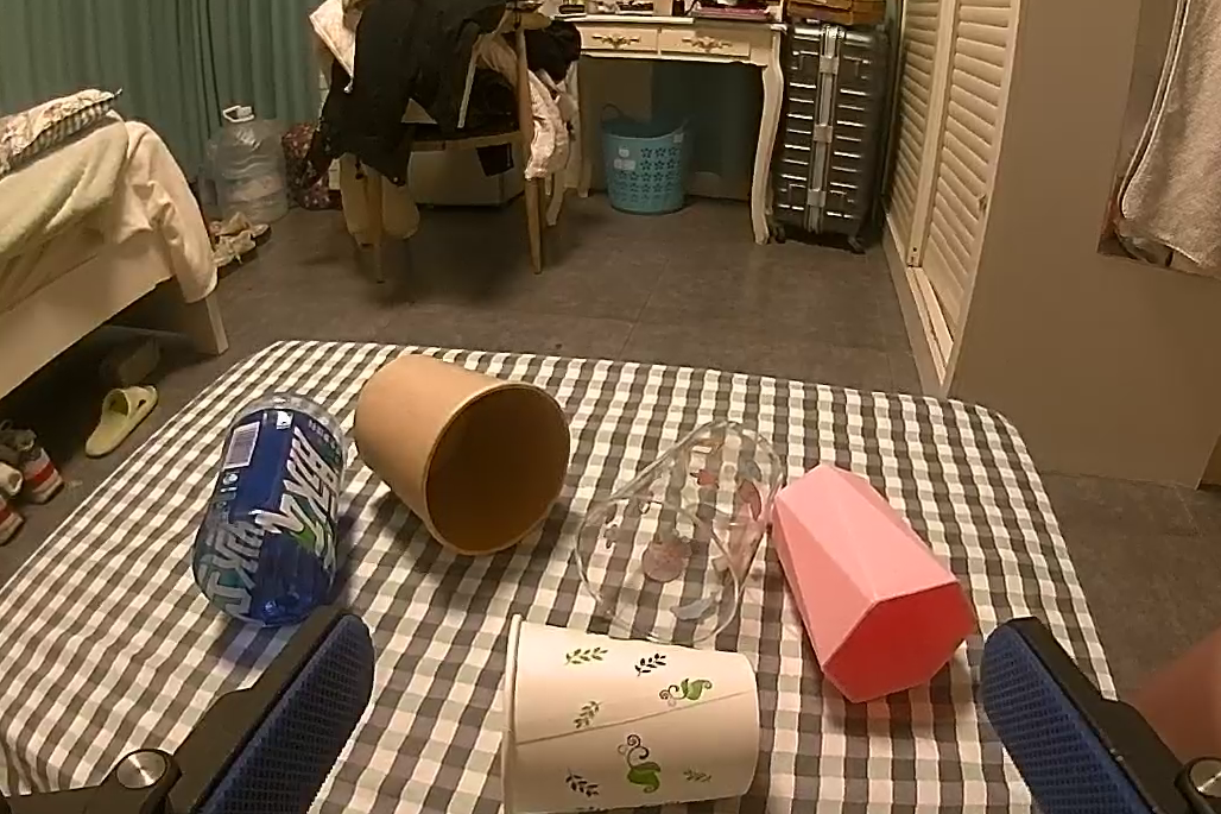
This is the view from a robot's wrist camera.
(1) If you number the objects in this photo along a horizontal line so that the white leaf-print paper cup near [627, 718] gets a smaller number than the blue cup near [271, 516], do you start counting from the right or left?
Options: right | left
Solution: right
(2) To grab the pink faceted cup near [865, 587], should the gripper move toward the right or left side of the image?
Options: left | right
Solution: right
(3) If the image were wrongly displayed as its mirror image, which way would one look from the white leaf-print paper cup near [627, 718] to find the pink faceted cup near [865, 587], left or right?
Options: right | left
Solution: left
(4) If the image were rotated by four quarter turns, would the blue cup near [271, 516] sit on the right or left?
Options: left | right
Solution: left
